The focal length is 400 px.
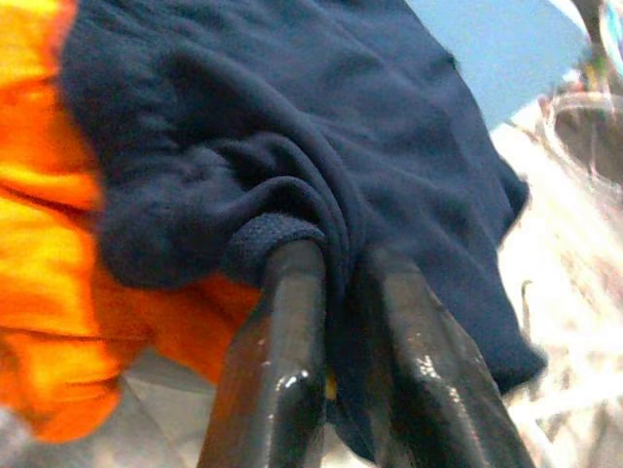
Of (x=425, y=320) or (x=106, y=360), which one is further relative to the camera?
(x=106, y=360)

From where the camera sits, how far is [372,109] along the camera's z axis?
174 millimetres

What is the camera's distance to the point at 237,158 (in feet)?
0.36

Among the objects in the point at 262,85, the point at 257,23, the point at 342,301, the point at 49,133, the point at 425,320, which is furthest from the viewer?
the point at 257,23

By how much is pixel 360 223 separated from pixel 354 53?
12.9 cm

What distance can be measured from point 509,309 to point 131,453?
2.122ft

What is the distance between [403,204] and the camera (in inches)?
5.12

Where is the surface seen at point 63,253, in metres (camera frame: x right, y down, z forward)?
(-0.083, 0.007, 0.130)

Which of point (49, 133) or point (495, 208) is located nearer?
point (49, 133)

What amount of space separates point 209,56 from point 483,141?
0.18m

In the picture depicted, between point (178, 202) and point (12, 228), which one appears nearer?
point (178, 202)

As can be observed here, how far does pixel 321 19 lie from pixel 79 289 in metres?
0.17

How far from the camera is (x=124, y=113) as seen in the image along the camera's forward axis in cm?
13.3

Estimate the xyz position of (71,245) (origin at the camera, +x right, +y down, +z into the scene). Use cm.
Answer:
(-8.2, 0.4, 13.2)

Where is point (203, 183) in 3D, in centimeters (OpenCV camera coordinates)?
(-3.0, -1.3, 10.6)

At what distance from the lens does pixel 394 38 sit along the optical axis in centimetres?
26.4

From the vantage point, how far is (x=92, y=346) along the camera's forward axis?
0.13m

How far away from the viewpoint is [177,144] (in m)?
0.13

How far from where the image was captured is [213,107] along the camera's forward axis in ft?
0.40

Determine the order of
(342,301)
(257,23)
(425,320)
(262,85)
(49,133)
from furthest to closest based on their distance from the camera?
(257,23) → (49,133) → (262,85) → (342,301) → (425,320)

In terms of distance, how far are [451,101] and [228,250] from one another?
209mm

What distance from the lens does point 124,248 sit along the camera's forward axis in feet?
0.40
